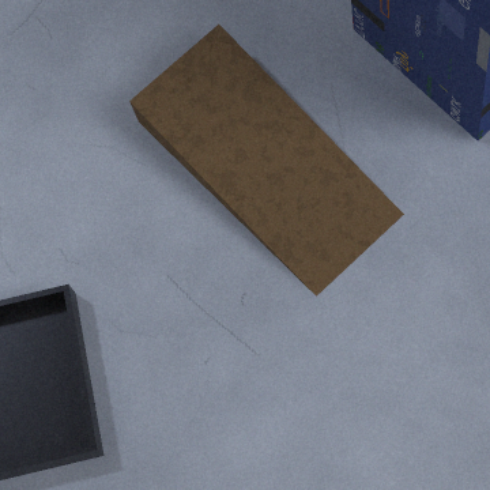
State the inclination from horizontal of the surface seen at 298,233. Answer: Roughly 11°.
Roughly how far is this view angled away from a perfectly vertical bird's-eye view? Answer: Roughly 21°.
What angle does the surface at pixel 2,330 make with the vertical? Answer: Roughly 90°.
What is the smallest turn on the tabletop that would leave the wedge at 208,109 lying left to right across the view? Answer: Roughly 47°.
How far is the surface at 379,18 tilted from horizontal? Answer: Roughly 90°.
